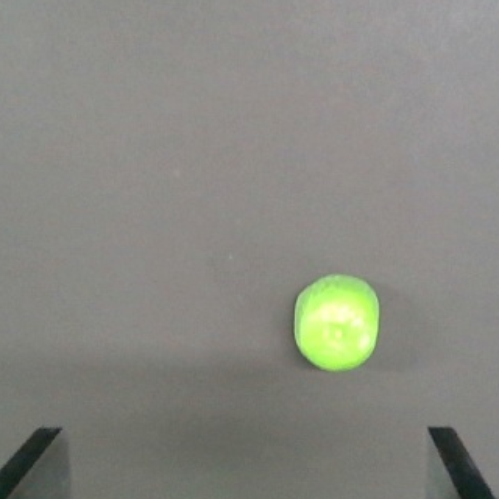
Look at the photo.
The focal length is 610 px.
Q: What does the apple measure across?
A: approximately 6.7 cm
Q: what is distance of the apple to the camera
A: approximately 45.9 cm
